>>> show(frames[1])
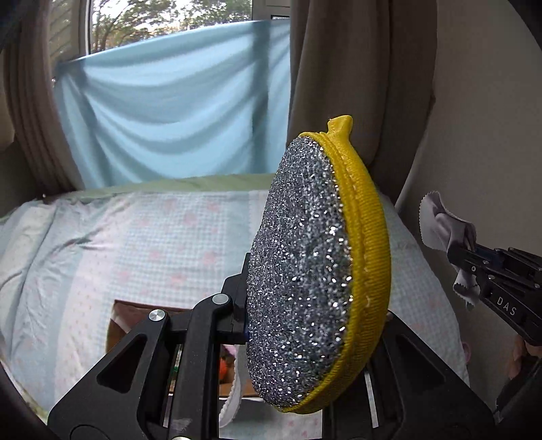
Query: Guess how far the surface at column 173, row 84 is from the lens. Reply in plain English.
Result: The surface at column 173, row 84 appears at a camera distance of 73.1 cm.
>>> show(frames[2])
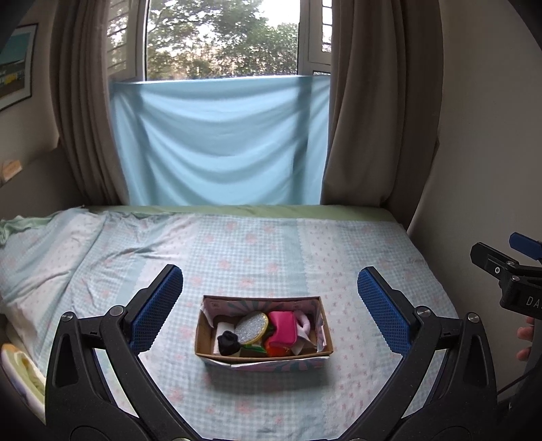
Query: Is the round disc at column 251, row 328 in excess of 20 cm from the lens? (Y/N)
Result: Y.
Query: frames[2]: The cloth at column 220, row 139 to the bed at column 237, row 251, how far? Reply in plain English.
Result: The vector from the cloth at column 220, row 139 to the bed at column 237, row 251 has a length of 62.1 cm.
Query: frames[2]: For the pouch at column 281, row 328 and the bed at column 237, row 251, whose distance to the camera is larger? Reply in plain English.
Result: As for the pouch at column 281, row 328 and the bed at column 237, row 251, the farther away is the bed.
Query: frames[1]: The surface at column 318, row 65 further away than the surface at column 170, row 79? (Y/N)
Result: N.
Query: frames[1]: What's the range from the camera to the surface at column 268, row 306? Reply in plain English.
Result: By my estimate, the surface at column 268, row 306 is 6.9 cm from the camera.
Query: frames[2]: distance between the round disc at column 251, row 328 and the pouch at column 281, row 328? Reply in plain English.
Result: The real-world distance between the round disc at column 251, row 328 and the pouch at column 281, row 328 is approximately 8.1 cm.
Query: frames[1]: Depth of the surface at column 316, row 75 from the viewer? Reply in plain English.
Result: From where the picture was taken, the surface at column 316, row 75 is about 59.1 cm away.
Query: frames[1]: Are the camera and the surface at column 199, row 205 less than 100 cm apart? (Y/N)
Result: Y.
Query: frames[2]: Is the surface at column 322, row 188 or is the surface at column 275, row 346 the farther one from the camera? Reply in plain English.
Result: Of the two, the surface at column 322, row 188 and the surface at column 275, row 346, the farther is the surface at column 322, row 188.
